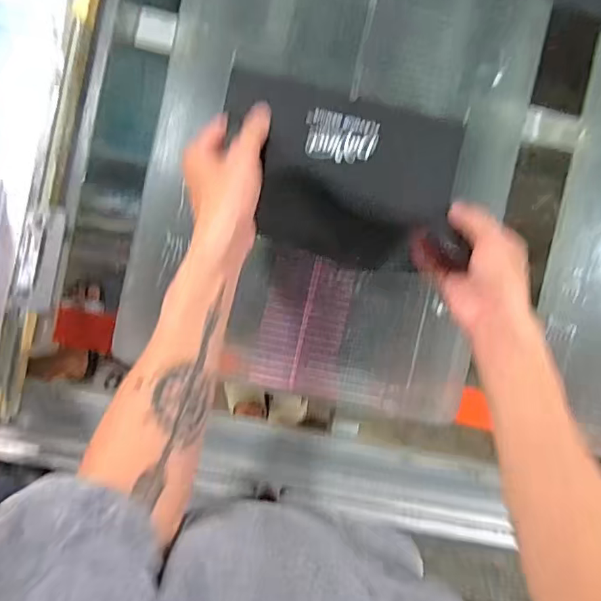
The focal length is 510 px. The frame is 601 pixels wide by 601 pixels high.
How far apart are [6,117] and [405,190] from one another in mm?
494

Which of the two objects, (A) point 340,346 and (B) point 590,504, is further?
(A) point 340,346

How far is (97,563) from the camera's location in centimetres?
30.9

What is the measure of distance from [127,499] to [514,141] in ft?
1.960

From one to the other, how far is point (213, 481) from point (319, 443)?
0.140 m

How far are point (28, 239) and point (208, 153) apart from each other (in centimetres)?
28.8

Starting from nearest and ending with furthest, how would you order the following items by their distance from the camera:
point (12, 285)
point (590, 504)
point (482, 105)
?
point (590, 504), point (12, 285), point (482, 105)

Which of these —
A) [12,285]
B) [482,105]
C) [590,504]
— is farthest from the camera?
[482,105]

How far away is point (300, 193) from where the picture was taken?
2.063ft

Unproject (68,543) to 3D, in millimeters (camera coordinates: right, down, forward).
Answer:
(-147, 154, 323)

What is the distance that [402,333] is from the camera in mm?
654

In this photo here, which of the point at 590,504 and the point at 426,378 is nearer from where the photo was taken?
the point at 590,504

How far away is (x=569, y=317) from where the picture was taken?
672 mm

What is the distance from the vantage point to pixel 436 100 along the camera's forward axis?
0.649 m

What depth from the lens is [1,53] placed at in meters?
0.608

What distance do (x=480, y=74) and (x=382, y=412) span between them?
450 millimetres

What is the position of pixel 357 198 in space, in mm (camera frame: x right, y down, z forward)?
(72, -128, 641)

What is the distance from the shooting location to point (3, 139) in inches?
24.20

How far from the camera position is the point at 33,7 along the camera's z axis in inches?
23.88

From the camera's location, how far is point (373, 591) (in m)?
0.376

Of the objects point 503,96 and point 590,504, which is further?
point 503,96

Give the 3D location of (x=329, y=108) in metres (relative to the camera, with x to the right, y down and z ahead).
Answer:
(0.037, -0.239, 0.636)

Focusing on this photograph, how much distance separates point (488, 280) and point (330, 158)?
0.923 feet
